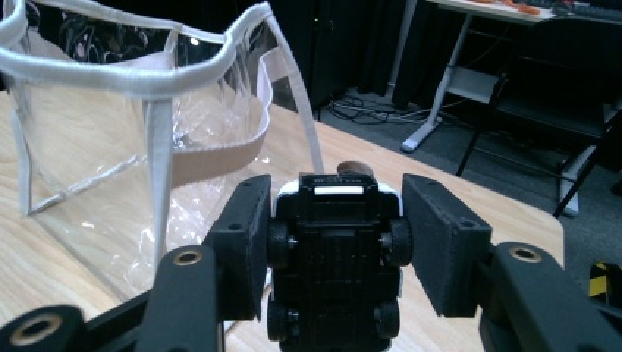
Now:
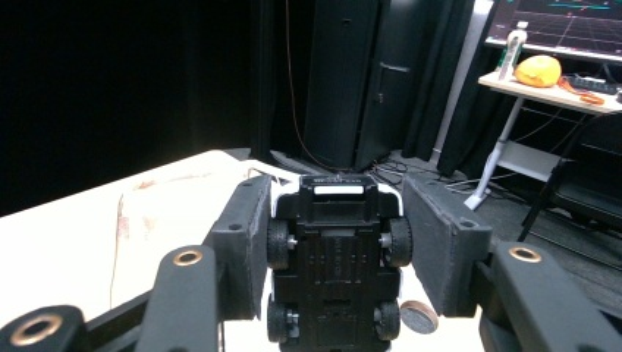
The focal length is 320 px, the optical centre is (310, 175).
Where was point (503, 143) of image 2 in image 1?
[452, 68]
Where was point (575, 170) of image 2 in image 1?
[513, 86]
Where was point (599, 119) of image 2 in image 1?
[533, 28]
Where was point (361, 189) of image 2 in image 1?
moved
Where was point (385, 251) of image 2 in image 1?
on the gripper
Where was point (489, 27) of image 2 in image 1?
out of view
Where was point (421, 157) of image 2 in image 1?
[377, 92]
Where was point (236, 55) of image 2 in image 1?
out of view
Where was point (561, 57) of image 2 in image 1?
out of view
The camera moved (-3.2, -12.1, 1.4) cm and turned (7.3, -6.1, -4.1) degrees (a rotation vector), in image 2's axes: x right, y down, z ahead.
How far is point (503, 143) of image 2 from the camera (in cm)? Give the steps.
Same point in image 1: (452, 68)
Lens distortion: small
Without the rotation = (452, 68) rotated by (-7.3, 6.1, 4.1) degrees = (496, 119)
Shift in y = 119 - 143 = -24 px
Pixels from centre = 119 - 175 = -56 px
Depth = (focal length * move down - pixels from centre * move ahead) / shift = (320 * (-12.1) - (-56) * 1.4) / (-24) = (-3872 - (-78.4)) / (-24) = -3793.6 / (-24) = 158.1 cm
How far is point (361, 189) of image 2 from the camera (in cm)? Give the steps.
Same point in image 1: it moved, so can't triangulate
Depth ~ 9.3 cm
